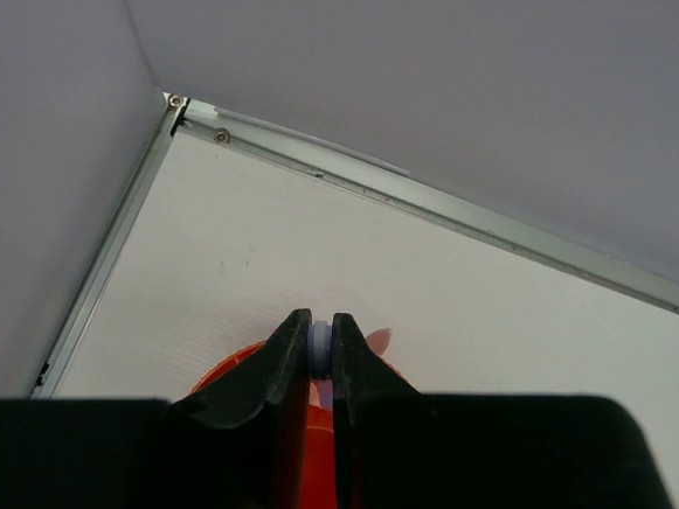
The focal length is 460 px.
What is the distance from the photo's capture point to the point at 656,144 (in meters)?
0.251

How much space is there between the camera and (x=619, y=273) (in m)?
0.388

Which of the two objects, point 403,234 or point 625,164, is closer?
point 625,164

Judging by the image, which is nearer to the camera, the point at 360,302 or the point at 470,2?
the point at 470,2

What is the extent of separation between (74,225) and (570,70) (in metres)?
0.332

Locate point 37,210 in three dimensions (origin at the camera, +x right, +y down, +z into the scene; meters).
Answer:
(-0.192, -0.028, 0.289)

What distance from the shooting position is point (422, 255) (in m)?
0.362

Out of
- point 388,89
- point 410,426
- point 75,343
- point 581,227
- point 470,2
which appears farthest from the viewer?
point 581,227

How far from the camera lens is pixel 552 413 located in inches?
1.29

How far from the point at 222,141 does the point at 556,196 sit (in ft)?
0.868

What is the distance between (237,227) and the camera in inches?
13.66

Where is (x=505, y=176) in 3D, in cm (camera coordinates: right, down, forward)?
(12.3, -5.8, 34.0)

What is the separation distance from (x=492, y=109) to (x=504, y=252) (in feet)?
0.451

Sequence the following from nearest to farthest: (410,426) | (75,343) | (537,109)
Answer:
(410,426)
(537,109)
(75,343)

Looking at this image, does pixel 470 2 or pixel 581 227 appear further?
pixel 581 227

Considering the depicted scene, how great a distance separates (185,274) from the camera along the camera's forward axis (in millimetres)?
334

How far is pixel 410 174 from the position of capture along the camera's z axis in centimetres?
38.3

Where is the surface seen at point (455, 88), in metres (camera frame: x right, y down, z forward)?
(0.067, -0.097, 0.268)

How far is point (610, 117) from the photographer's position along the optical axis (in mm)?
245

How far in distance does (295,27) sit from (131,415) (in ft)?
0.900

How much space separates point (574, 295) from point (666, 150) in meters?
0.152

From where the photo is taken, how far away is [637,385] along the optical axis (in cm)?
36.2

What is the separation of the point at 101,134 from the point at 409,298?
0.258 meters
